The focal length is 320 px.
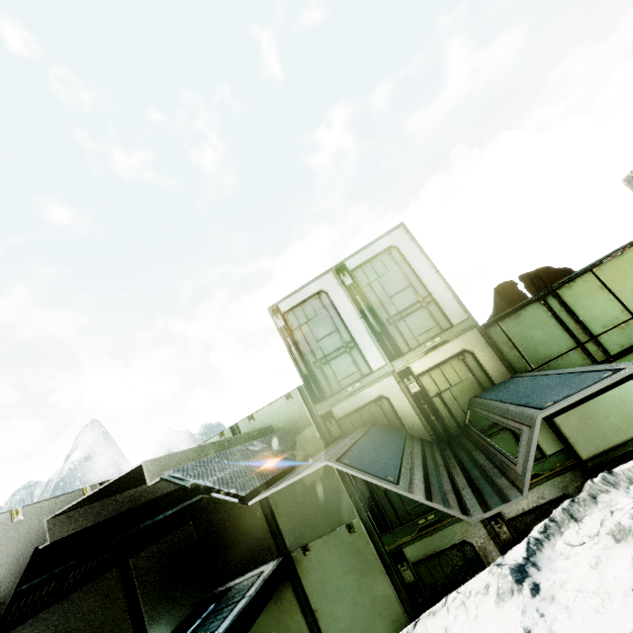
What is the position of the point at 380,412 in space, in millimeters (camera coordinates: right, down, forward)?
(1253, 1894, 6215)

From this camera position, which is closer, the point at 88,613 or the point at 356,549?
the point at 88,613

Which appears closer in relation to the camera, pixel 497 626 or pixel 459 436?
pixel 497 626

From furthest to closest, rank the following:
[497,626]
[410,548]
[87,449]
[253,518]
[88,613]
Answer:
1. [87,449]
2. [253,518]
3. [410,548]
4. [88,613]
5. [497,626]

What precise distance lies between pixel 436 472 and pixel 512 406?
116cm

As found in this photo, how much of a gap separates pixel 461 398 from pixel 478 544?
7.81 feet

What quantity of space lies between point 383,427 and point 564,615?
3046 millimetres

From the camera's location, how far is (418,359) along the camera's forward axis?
6.18 metres

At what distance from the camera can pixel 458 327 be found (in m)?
6.09

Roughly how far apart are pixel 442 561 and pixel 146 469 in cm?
513

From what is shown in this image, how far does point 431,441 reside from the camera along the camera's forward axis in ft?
19.0

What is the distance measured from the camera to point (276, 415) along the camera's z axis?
6789mm

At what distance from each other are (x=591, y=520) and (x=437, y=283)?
4.30 m

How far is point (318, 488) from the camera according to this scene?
20.5 ft

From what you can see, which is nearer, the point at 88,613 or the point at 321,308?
the point at 88,613

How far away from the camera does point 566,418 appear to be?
519 centimetres

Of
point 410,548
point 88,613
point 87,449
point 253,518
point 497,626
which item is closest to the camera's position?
point 497,626

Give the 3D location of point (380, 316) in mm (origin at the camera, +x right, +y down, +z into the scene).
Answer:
(1330, 10, 6598)

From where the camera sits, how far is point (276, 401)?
270 inches

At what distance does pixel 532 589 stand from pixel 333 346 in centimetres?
460

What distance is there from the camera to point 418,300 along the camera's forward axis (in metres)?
6.44

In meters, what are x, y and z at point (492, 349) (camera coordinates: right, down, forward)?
(3.24, 0.61, 5.85)

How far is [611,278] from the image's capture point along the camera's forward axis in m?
5.40
